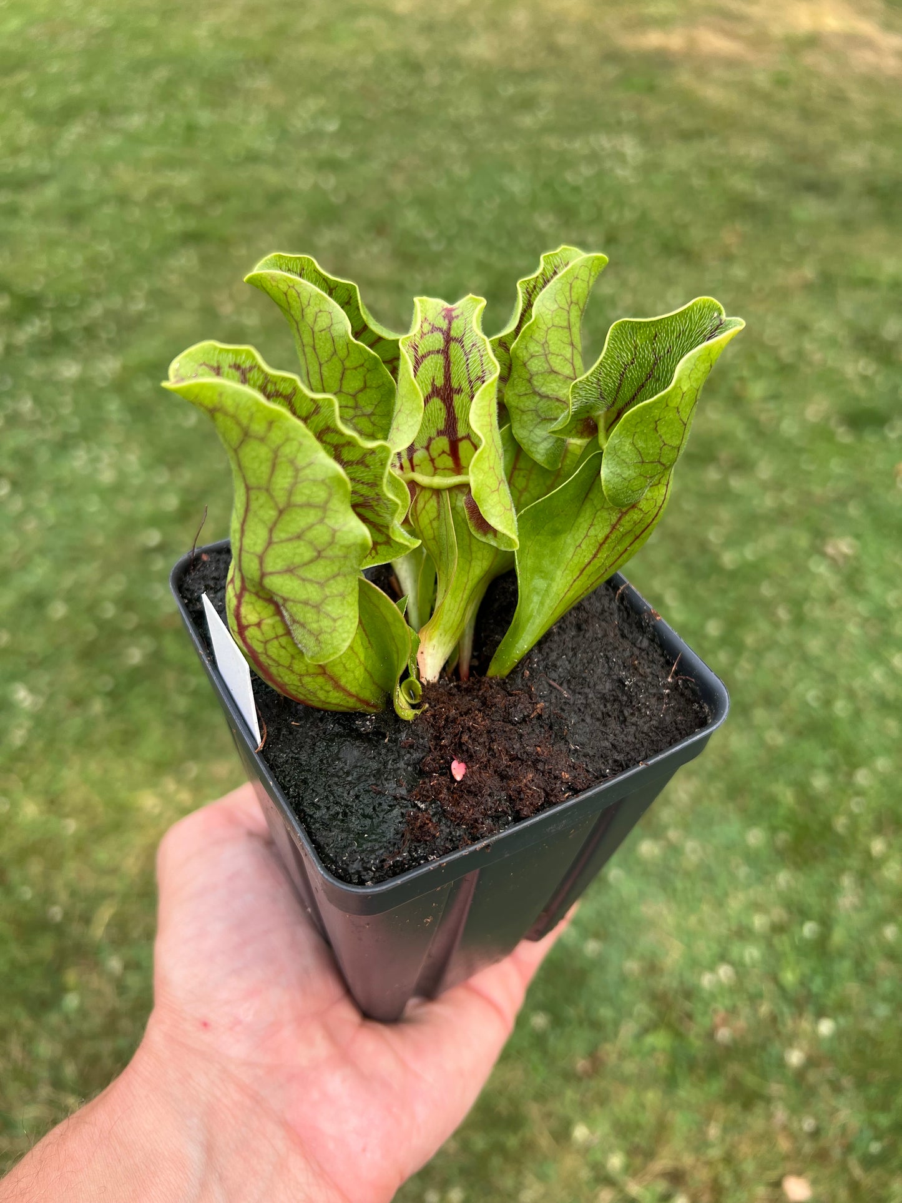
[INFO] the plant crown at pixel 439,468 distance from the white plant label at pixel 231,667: 5.5 cm
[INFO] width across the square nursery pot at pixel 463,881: 10.0 cm
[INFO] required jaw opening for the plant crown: 10.2 cm
